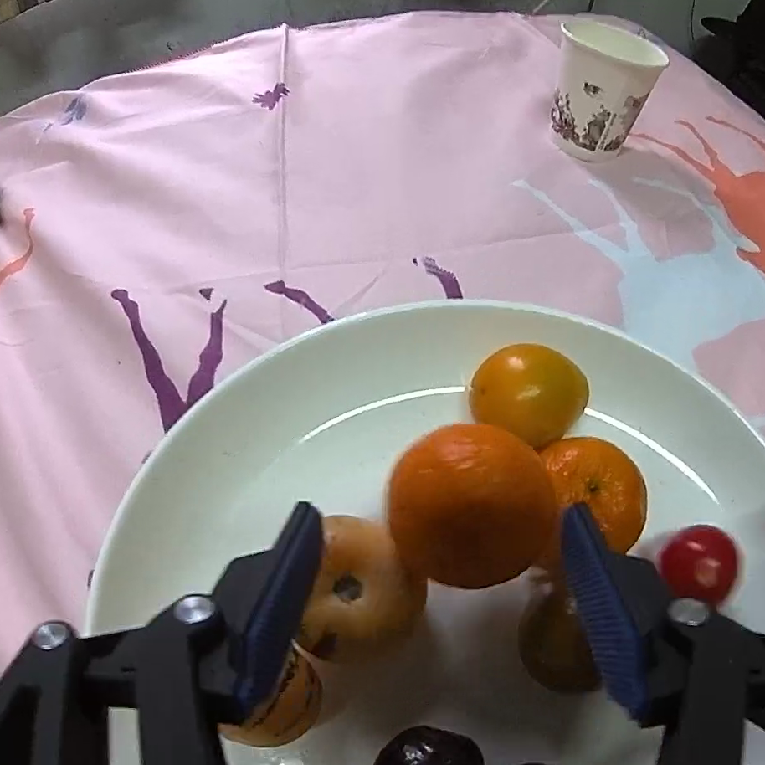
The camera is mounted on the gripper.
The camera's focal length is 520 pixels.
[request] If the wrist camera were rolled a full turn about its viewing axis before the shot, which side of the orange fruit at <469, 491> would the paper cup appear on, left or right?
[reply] right
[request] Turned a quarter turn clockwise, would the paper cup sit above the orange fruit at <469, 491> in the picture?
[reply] no
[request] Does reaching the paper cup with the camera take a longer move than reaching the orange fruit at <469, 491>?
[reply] yes
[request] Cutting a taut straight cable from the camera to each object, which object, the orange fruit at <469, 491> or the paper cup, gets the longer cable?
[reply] the paper cup
